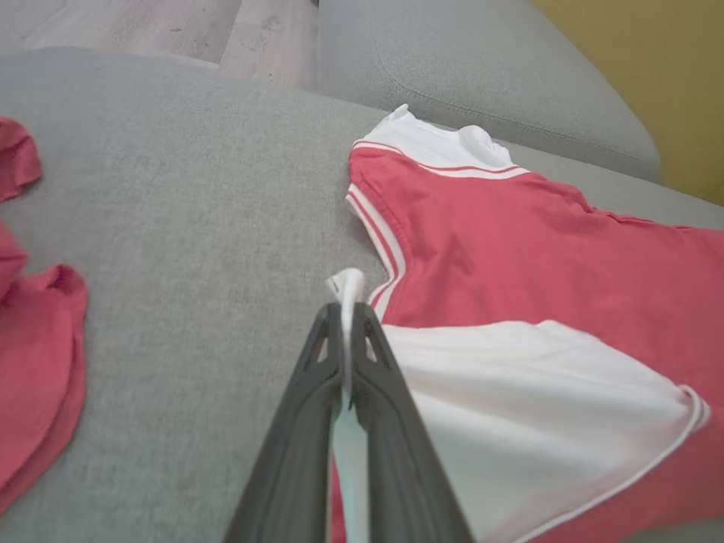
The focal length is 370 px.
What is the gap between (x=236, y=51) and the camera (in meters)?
1.103

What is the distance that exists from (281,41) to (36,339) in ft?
4.411

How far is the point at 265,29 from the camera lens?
1244 millimetres

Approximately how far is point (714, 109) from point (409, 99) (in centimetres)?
55.4

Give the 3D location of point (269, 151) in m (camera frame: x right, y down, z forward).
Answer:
(-0.067, -0.087, 0.266)

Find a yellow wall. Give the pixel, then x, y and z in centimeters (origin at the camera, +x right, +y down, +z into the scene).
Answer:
[708,76], at (60.8, -34.3, 64.8)

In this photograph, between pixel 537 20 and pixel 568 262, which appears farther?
pixel 537 20

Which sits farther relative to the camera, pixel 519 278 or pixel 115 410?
pixel 519 278

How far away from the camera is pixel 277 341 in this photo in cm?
17.9

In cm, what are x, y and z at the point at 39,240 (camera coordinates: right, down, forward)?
(-16.4, -1.6, 17.7)

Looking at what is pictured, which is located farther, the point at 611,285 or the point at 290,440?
the point at 611,285

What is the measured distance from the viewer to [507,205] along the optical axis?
0.287m

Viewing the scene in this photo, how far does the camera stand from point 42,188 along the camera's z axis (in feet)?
0.648

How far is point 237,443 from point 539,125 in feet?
1.951

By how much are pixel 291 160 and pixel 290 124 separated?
0.051m

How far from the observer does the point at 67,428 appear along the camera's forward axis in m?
0.131

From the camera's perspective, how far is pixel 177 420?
0.481ft

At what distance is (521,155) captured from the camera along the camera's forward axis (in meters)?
0.392
